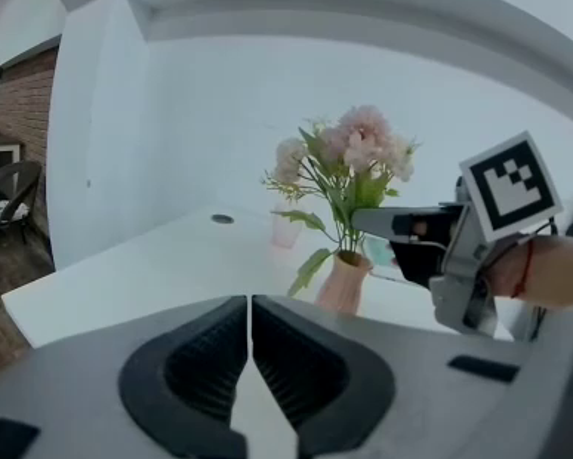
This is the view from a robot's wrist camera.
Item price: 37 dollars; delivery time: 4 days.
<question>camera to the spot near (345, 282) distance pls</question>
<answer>26.7 cm</answer>
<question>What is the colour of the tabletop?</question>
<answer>White</answer>
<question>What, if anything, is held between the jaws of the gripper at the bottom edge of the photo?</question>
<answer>Nothing</answer>
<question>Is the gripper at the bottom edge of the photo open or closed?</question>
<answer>Nearly closed</answer>
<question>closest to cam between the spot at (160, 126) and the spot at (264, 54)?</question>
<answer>the spot at (264, 54)</answer>
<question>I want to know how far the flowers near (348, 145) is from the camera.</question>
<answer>22.4 cm</answer>
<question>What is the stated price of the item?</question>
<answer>37 dollars</answer>
